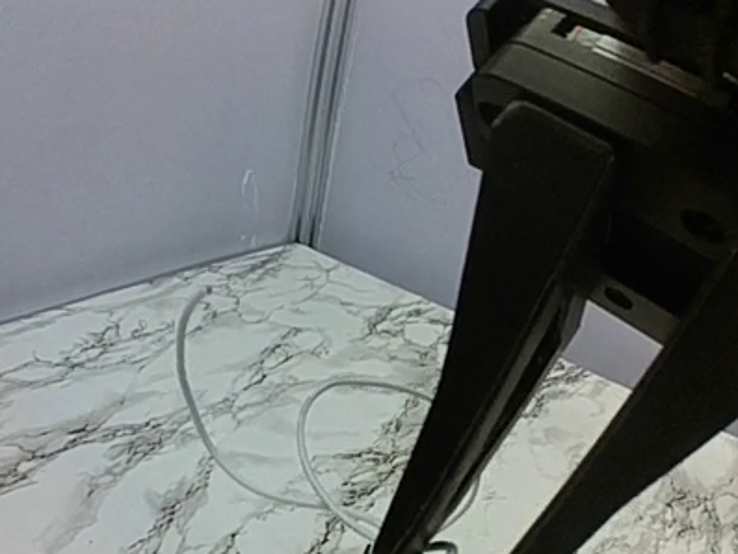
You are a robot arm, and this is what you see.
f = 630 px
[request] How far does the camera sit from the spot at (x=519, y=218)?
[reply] 9.3 centimeters.
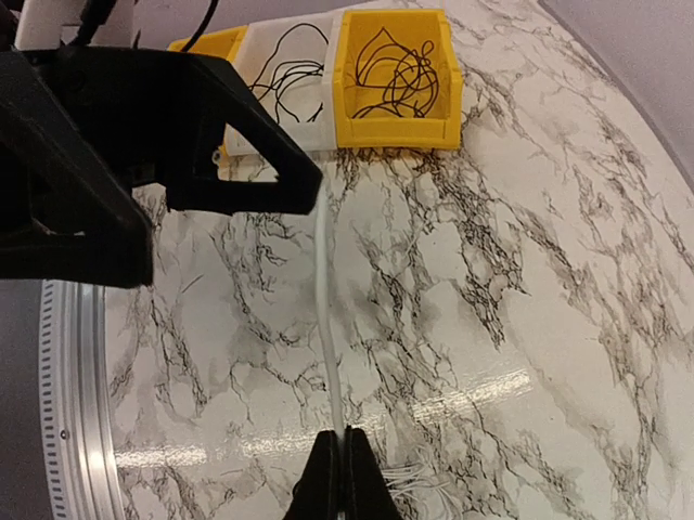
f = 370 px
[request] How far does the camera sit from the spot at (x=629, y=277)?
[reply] 28.6 centimeters.
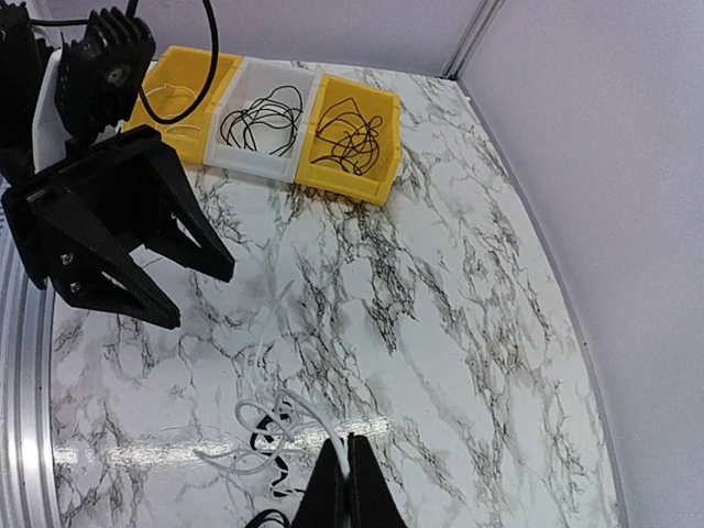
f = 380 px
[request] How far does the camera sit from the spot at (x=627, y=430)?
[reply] 42.4 centimeters.
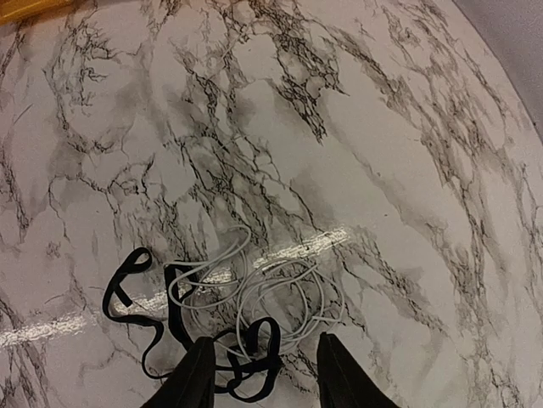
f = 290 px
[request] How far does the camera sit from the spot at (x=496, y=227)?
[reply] 22.6 centimeters.
